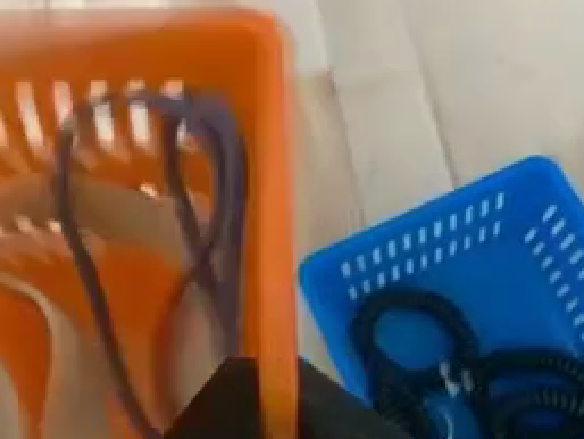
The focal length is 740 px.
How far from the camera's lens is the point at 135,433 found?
139 millimetres

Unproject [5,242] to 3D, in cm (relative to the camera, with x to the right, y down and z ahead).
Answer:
(-6.2, 0.5, 15.3)

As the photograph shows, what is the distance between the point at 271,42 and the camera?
0.400 feet

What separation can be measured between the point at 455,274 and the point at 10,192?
247 millimetres

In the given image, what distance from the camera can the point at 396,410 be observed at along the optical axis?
0.323 meters

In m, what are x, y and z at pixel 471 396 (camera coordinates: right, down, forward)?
(0.077, 0.078, 0.329)

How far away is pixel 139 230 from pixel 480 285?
0.233 metres

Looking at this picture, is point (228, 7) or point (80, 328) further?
point (228, 7)

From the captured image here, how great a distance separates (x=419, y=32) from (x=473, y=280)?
0.455 ft

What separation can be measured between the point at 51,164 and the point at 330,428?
0.093 meters

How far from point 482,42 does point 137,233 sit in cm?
29.3

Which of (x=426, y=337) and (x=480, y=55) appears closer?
(x=426, y=337)

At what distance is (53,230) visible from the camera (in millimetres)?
153

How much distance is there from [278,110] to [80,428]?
72 mm

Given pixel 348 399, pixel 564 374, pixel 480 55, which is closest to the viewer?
pixel 348 399

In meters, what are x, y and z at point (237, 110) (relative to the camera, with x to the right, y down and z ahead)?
(-0.010, -0.020, 0.137)

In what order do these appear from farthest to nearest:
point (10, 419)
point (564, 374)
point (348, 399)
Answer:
point (564, 374), point (10, 419), point (348, 399)

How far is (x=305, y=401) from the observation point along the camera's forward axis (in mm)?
88

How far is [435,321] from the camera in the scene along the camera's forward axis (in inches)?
13.67

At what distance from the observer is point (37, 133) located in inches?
5.65

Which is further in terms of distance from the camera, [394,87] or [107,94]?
[394,87]

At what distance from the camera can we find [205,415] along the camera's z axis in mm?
82

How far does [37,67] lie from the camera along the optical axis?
0.133m
